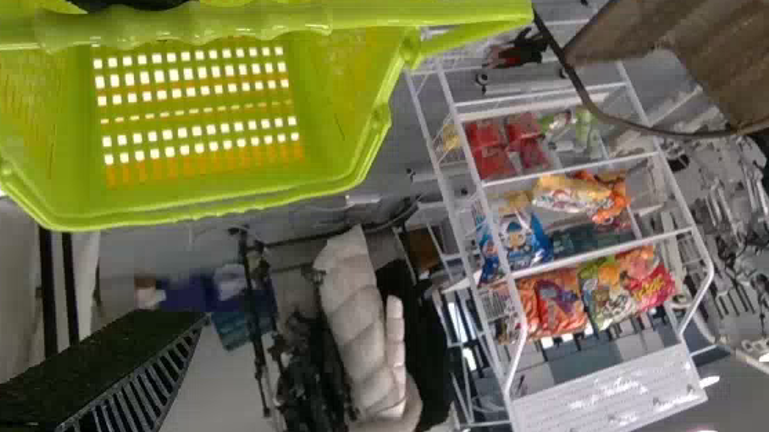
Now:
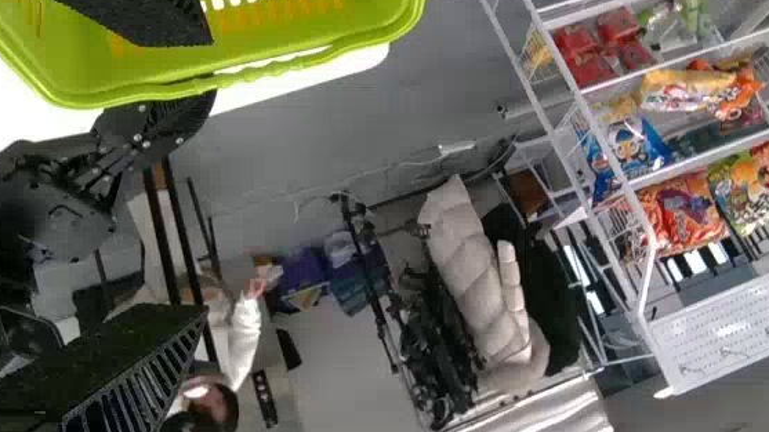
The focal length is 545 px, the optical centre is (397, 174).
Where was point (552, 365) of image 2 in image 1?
[422, 423]
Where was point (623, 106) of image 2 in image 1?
[517, 201]
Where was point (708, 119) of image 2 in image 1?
[587, 220]
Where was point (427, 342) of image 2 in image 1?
[304, 389]
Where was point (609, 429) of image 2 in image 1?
out of view
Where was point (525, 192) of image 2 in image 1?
[420, 250]
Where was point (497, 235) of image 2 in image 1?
[388, 290]
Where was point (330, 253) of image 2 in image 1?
[218, 283]
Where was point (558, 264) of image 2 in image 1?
[441, 325]
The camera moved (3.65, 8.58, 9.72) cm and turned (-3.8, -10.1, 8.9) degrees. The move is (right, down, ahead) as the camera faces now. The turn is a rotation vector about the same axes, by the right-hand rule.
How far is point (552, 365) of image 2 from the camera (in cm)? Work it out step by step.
Match in image 1: (422, 423)
Lens distortion: small
Without the rotation = (422, 423) rotated by (3.8, 10.1, -8.9) degrees = (554, 373)
Shift in y = 373 - 365 = 8 px, too small to triangulate
Depth ~ 321.0 cm
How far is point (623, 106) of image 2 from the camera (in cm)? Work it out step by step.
Match in image 1: (517, 201)
Lens distortion: small
Without the rotation = (517, 201) rotated by (3.8, 10.1, -8.9) degrees = (623, 138)
Shift in y = 138 - 106 = 32 px
Pixels from centre = 138 - 174 = -36 px
Depth = (focal length * move down - pixels from centre * move ahead) / shift = (545 * 8.58 - (-36) * 9.72) / 32 = (4676.1 - (-349.92)) / 32 = 5026.02 / 32 = 157.1 cm
